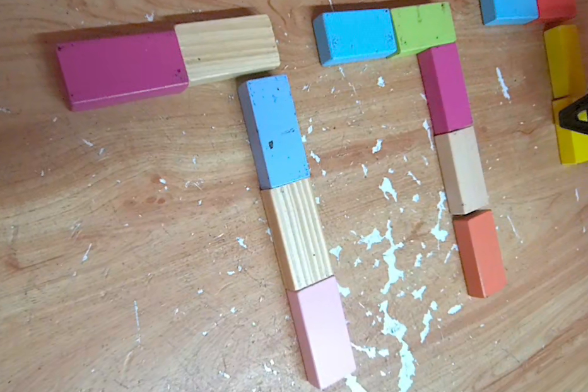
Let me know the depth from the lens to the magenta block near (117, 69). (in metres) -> About 0.212 metres from the camera.
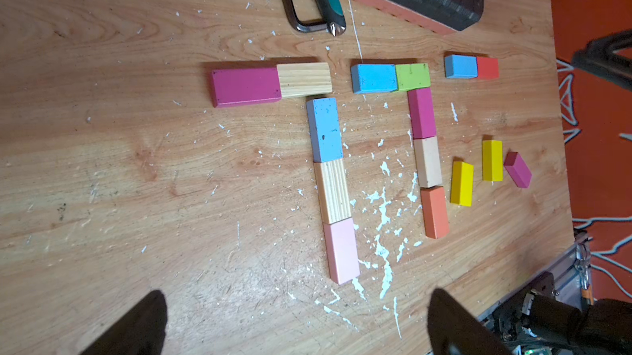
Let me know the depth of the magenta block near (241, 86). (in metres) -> About 0.234 metres from the camera.
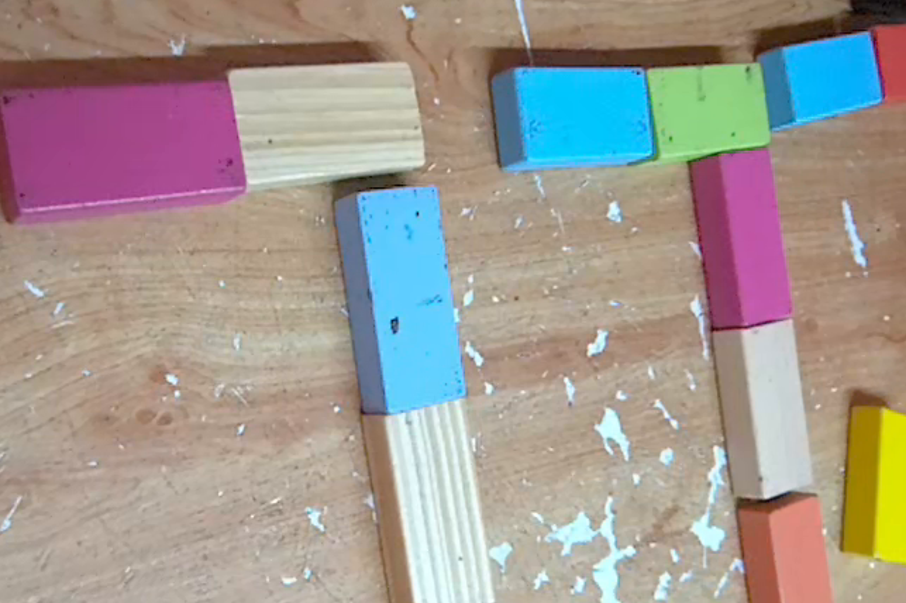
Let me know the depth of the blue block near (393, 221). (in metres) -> About 0.273 metres from the camera.
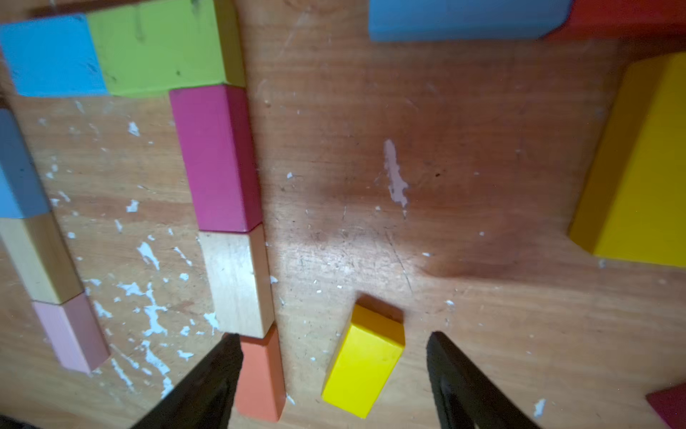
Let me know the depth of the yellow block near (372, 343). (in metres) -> About 0.121 metres from the camera.
